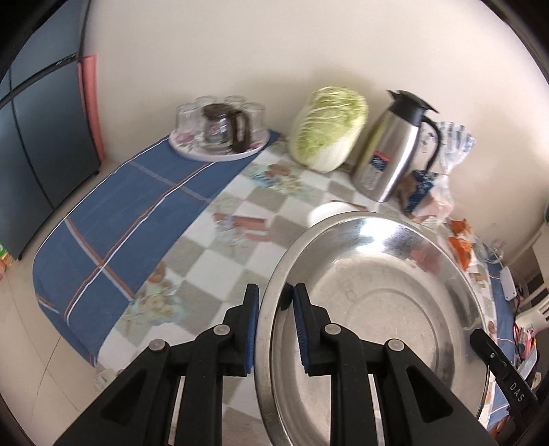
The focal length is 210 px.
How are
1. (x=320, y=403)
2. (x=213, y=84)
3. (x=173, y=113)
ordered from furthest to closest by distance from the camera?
(x=173, y=113) > (x=213, y=84) > (x=320, y=403)

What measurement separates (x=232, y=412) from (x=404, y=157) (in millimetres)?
545

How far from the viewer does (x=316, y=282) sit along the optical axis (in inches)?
5.89

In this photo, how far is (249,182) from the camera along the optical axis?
420 millimetres

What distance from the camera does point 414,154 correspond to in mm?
380

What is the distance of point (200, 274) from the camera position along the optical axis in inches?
11.13

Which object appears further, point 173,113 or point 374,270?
point 173,113

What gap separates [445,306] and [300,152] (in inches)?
15.72

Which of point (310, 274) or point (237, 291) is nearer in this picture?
point (310, 274)

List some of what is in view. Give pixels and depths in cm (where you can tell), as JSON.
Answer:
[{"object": "dark cabinet", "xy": [38, 148]}, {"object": "cabbage", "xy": [329, 130], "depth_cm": 37.8}, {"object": "plain white bowl", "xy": [326, 211]}, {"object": "large steel basin", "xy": [377, 309], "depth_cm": 14.9}, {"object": "blue cloth", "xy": [120, 213], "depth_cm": 31.9}, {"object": "steel thermos jug", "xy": [391, 148], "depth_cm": 37.5}]

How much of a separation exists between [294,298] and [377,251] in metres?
0.109

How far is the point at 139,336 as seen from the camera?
20.8 cm

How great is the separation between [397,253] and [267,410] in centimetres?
17.6

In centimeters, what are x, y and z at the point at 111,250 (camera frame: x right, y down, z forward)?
(-26.8, 2.4, 27.2)

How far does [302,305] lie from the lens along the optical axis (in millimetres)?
97

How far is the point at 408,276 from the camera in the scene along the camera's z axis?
0.175 meters

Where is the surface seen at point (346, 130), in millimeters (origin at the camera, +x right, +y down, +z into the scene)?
(149, -214, 373)

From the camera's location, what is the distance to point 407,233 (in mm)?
172
